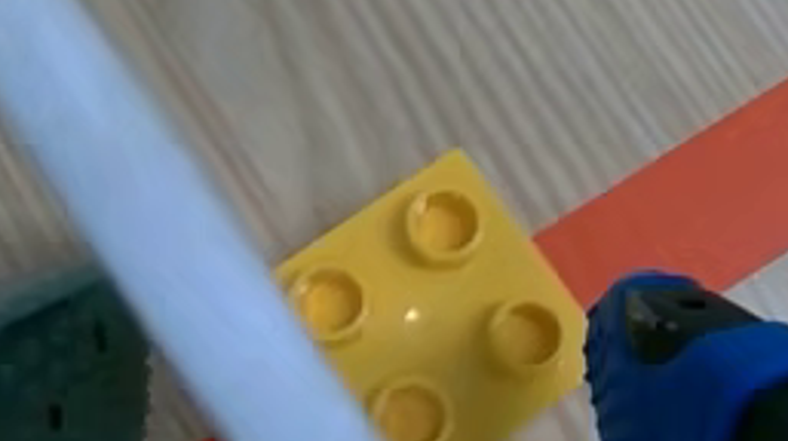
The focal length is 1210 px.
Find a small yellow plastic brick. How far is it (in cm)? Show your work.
Location: (430, 298)
Endpoints: (367, 208), (519, 428)
Size in pixels = sqrt((519 - 367)^2 + (428 - 208)^2) = 267 px
Real size ≈ 3.1 cm
Depth = focal length * real size / size in pixels = 1210 * 3.1 / 267 = 14.0 cm
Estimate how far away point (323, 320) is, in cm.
14.0
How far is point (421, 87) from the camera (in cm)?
16.7
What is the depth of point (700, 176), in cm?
16.5
